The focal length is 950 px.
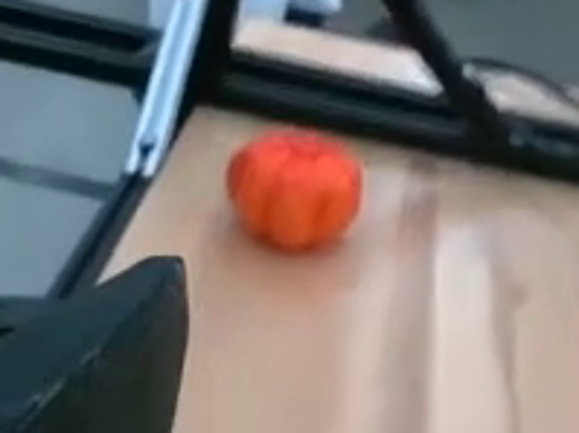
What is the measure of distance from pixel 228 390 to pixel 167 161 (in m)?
0.20

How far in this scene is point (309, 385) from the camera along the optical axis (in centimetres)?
47.0

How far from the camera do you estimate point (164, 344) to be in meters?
0.10

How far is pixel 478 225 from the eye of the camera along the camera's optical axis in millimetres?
610

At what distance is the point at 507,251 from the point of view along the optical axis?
1.937ft

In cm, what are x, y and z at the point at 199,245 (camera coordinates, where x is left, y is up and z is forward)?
(5.0, -1.6, 54.8)

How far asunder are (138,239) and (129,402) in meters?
0.46

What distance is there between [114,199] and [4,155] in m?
1.56

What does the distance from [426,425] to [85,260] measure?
0.20 m

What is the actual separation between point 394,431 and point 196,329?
0.371 ft

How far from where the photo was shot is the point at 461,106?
0.66m

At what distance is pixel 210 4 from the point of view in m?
0.64

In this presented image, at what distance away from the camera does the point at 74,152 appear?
210.6 cm

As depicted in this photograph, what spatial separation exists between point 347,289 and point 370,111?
0.19m

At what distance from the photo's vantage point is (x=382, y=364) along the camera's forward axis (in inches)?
19.23

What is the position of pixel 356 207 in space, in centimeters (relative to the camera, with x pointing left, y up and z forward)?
(-4.1, 0.6, 55.5)

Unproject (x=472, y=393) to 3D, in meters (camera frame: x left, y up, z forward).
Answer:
(-0.095, -0.090, 0.482)

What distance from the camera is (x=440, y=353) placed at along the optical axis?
0.50 meters
